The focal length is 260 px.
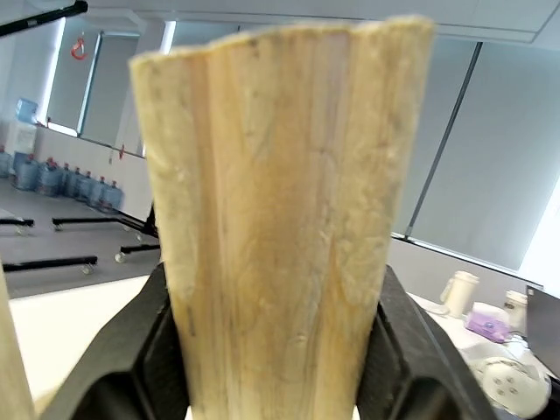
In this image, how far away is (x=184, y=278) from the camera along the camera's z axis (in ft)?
0.193

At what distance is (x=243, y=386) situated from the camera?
0.066 meters

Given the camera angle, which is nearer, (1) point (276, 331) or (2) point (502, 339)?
(1) point (276, 331)

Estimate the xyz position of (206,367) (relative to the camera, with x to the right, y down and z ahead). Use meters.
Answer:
(-0.018, 0.033, 0.064)

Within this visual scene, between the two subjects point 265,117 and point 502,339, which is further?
point 502,339

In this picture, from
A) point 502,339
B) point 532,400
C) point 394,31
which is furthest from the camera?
point 502,339

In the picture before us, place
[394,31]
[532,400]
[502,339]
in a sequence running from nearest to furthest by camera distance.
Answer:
[394,31] → [532,400] → [502,339]

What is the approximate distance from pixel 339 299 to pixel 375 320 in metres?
0.011

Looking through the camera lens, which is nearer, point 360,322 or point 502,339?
point 360,322

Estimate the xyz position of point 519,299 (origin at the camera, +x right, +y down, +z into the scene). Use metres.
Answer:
(0.886, 0.261, 0.982)

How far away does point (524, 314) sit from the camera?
37.73 inches

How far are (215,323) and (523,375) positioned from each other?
0.403 meters

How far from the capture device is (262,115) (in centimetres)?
4.7

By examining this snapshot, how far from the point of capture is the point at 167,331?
59 mm

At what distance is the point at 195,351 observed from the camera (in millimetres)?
63

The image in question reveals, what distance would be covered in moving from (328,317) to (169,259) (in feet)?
0.124

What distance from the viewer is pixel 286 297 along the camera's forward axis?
0.188 ft

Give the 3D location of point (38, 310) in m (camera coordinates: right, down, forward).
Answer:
(-0.364, 0.122, 0.400)

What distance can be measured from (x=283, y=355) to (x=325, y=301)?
16mm

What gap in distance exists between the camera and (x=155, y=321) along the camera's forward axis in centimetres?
5.8

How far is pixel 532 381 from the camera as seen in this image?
296mm

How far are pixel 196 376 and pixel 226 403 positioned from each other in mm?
13

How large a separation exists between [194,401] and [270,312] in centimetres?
3.5
